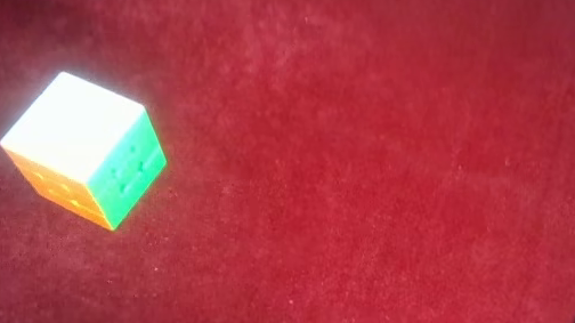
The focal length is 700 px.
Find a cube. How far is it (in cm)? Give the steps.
Position in the image: (86, 146)
Edges: (32, 103), (144, 191)
Span in pixels = sqrt((144 - 32)**2 + (191 - 103)**2) = 142 px
Actual span ~ 7.7 cm
Distance = focal length * actual span / span in pixels = 700 * 7.7 / 142 = 38.0 cm
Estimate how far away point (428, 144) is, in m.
0.442
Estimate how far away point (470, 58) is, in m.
0.476
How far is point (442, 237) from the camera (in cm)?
40.9
